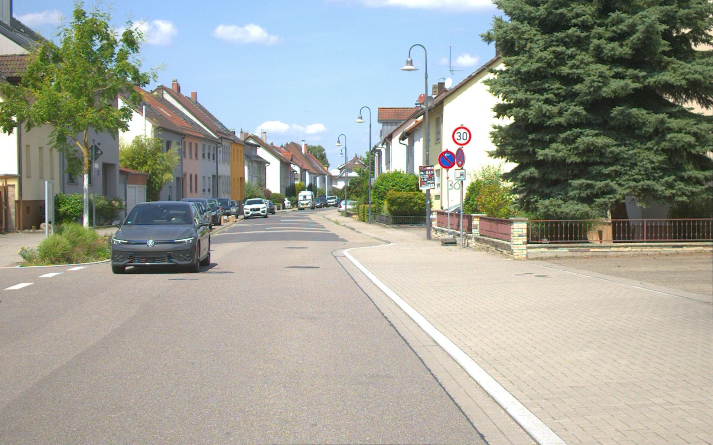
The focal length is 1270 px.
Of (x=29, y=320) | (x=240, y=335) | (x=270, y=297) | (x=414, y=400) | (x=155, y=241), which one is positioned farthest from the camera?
(x=155, y=241)

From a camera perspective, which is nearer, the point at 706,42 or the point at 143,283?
the point at 143,283

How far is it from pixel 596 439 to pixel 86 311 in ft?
35.8

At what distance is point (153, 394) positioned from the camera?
9.95m

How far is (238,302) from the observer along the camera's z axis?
18.8 meters

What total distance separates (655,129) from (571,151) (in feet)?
6.76

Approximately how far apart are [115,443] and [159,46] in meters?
28.5

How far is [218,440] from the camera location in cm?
808

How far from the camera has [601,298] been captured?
18289 mm

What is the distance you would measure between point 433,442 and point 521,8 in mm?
25189

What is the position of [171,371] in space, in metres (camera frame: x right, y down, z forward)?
(-1.62, 1.35, 11.26)

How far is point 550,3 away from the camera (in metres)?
31.6

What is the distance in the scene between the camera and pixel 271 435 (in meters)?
8.31

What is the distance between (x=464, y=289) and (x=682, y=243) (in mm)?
11146

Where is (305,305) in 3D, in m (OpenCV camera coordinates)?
(-0.70, 1.26, 18.36)

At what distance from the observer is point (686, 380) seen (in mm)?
10369

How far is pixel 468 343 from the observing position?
44.1 ft

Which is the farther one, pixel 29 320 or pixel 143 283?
pixel 143 283

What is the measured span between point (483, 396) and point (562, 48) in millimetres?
21789

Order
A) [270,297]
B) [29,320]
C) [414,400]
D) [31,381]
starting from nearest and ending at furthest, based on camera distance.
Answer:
[414,400]
[31,381]
[29,320]
[270,297]

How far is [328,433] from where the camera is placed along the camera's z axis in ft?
27.6

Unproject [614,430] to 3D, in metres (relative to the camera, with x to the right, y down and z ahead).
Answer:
(1.69, 1.38, 8.29)
